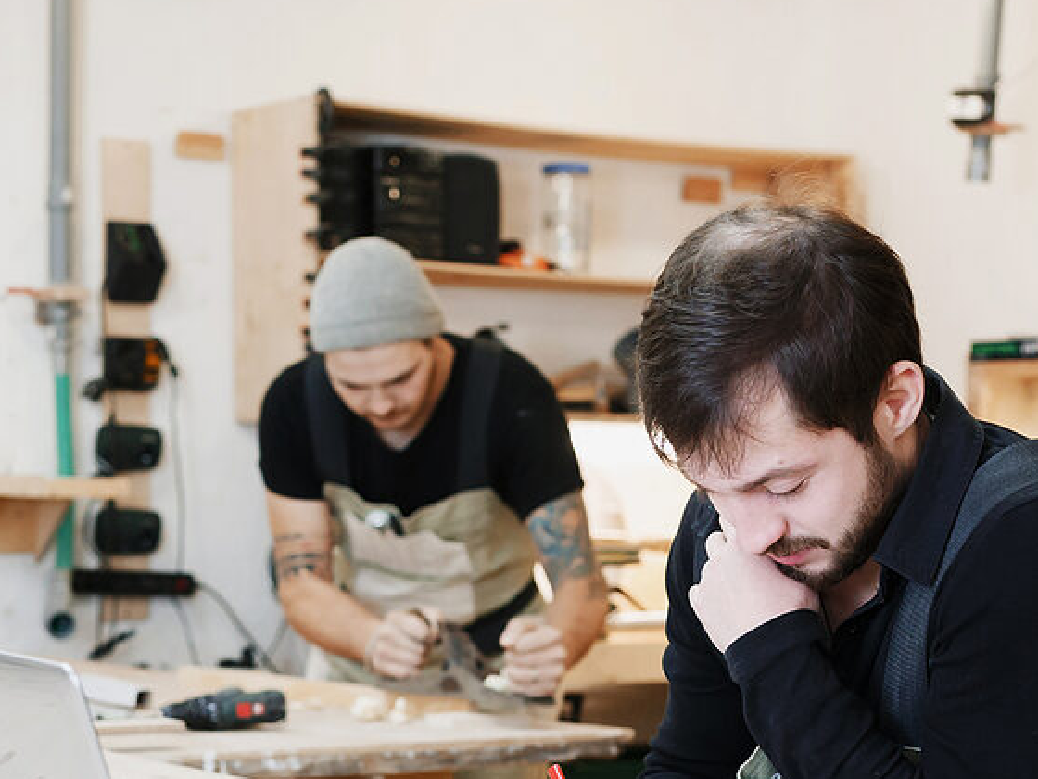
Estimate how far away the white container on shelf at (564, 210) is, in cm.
592.6
